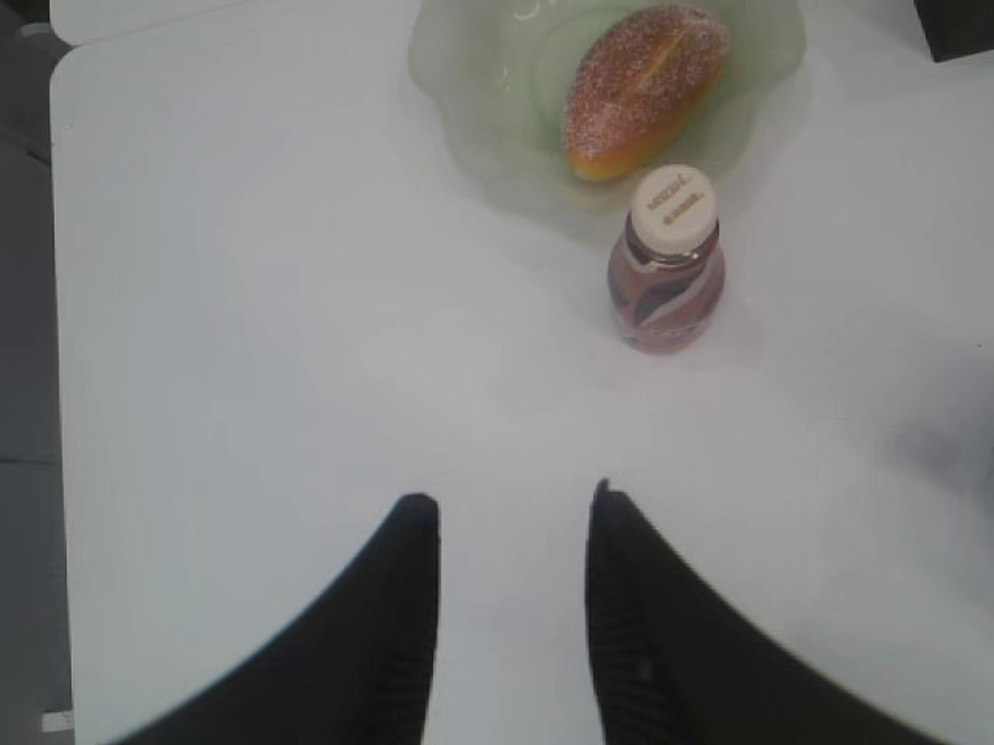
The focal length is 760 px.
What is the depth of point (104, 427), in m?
0.498
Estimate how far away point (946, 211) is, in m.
0.427
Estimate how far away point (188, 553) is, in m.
0.471
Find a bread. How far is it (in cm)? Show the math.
Position in the image: (649, 70)
Endpoints: (585, 54), (686, 125)
Size in pixels = sqrt((686 - 585)**2 + (125 - 54)**2) = 123 px
Real size ~ 6.8 cm
Depth = focal length * real size / size in pixels = 760 * 6.8 / 123 = 42.0 cm
